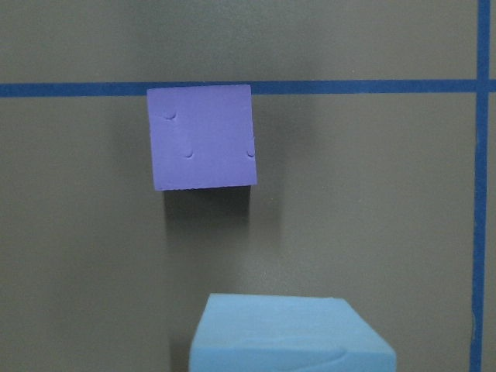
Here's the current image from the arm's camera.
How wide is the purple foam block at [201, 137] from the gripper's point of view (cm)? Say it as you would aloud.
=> Six centimetres
